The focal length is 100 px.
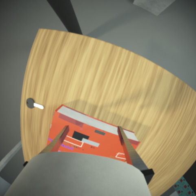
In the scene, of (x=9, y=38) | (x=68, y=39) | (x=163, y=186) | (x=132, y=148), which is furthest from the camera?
(x=9, y=38)

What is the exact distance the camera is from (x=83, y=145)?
0.499 feet

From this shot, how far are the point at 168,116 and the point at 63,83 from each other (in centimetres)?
22.5

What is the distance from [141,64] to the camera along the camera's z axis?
159 mm

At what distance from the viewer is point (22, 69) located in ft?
3.216

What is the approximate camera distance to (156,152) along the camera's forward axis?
0.205 m

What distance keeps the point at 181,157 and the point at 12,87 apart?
1720 mm

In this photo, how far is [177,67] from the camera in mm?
997

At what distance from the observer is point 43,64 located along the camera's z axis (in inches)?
6.16

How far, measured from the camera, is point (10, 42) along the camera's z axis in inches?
34.77

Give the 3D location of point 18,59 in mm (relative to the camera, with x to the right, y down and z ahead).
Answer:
(-1036, -502, 949)

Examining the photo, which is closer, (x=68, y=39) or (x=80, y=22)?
(x=68, y=39)

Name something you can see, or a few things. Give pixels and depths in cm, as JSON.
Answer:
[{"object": "key", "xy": [32, 103], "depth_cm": 16.9}, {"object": "book", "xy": [88, 134], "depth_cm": 14.7}]

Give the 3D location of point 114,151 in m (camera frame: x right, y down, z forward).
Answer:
(0.029, 0.092, 0.156)

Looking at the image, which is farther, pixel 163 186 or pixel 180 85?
pixel 163 186

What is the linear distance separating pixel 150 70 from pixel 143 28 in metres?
1.147

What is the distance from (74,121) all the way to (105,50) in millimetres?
122

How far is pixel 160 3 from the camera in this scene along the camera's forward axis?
1.950 feet
